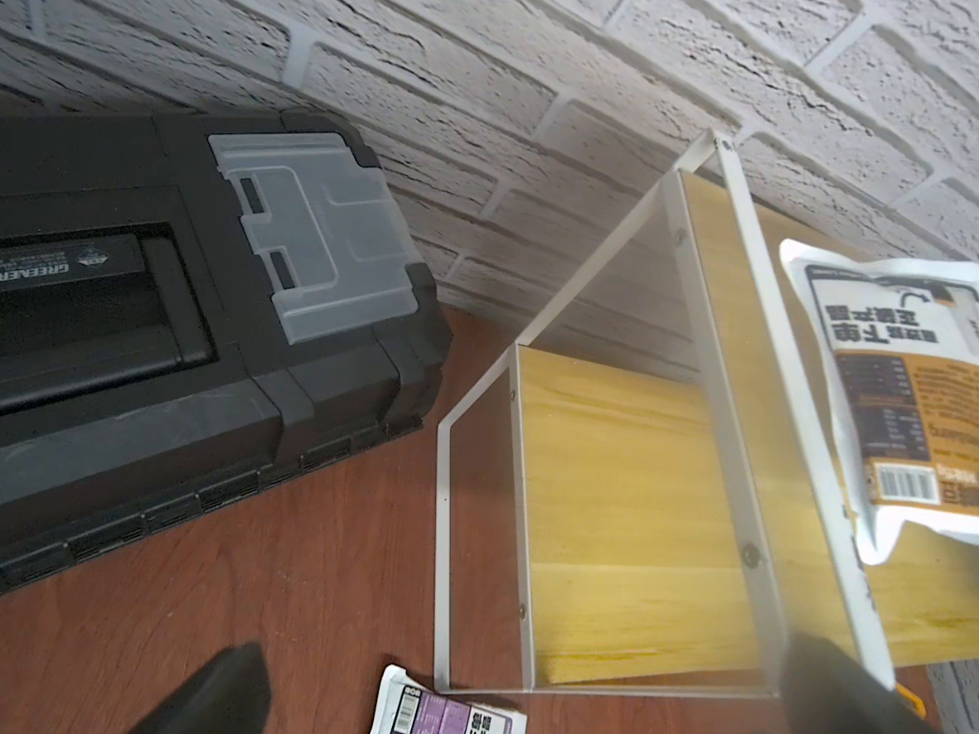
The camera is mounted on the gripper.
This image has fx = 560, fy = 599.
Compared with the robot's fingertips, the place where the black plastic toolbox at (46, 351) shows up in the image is higher.
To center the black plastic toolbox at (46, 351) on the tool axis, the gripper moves 21.5 centimeters to the left and 2.7 centimeters down.
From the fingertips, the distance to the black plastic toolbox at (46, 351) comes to 26.8 centimeters.
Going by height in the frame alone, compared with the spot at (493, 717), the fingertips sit higher.
